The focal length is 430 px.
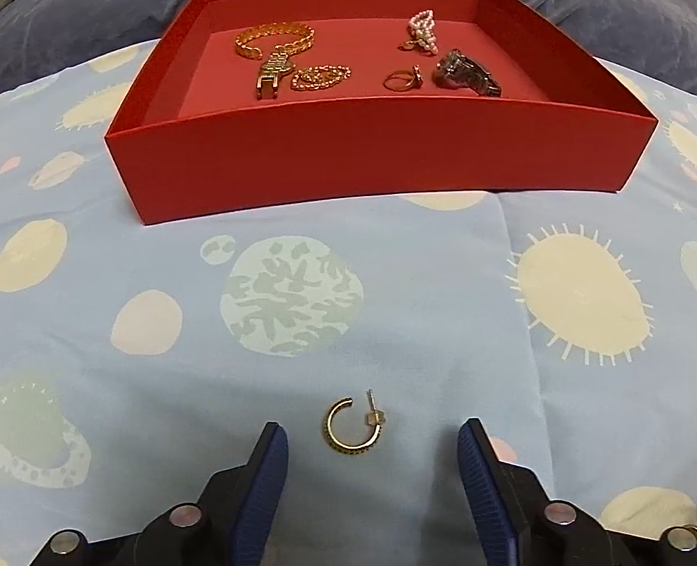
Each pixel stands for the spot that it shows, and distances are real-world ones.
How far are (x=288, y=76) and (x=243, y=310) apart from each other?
17.8 cm

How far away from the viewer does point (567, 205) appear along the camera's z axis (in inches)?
7.28

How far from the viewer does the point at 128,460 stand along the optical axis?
4.53 inches

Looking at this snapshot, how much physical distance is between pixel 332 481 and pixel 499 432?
55 mm

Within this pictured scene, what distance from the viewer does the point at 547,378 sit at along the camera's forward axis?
0.441ft

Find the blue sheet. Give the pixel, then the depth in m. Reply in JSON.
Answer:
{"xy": [442, 292], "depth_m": 0.154}

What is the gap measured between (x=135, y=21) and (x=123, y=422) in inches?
30.83

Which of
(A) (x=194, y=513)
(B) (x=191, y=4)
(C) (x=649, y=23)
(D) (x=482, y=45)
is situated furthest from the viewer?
(C) (x=649, y=23)

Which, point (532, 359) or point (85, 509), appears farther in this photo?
point (532, 359)

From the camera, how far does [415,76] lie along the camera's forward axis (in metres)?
0.239

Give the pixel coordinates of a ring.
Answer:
(404,81)

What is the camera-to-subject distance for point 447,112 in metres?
0.149

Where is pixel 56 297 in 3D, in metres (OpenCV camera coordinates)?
(-0.124, 0.003, 0.151)

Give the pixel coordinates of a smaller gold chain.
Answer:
(320, 75)

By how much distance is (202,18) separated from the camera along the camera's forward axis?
276 millimetres

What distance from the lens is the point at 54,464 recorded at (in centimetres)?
11.1

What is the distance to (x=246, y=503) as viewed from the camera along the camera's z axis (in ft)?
0.259

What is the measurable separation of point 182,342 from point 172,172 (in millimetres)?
66

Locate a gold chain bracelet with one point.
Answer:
(275,43)

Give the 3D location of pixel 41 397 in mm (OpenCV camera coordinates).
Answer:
(-115, 39, 125)

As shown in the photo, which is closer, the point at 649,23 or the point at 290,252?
the point at 290,252

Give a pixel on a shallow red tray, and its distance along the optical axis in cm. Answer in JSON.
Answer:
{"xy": [372, 154], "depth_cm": 16.3}
